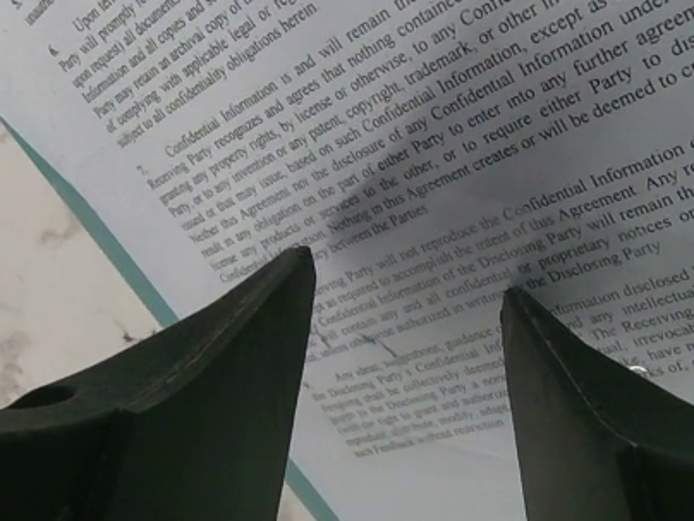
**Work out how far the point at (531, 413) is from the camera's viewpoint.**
0.107 m.

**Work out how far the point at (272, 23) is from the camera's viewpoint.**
0.137 m.

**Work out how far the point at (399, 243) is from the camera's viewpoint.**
0.154 m.

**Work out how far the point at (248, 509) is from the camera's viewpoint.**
0.109 m.

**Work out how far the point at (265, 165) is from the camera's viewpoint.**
0.159 m.

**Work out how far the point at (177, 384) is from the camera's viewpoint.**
0.087 m.

